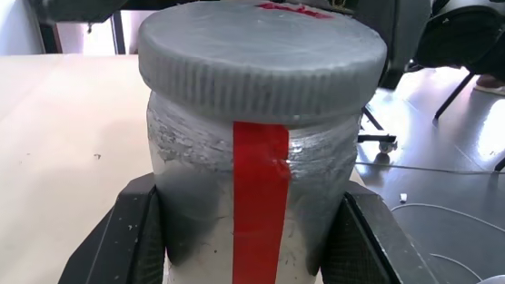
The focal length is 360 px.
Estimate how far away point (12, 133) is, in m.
0.42
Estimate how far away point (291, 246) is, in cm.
7.2
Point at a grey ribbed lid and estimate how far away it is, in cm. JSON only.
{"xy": [233, 61], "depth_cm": 5.6}
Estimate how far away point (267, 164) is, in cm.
6.2
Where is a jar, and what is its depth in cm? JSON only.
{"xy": [263, 86], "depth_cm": 5.6}
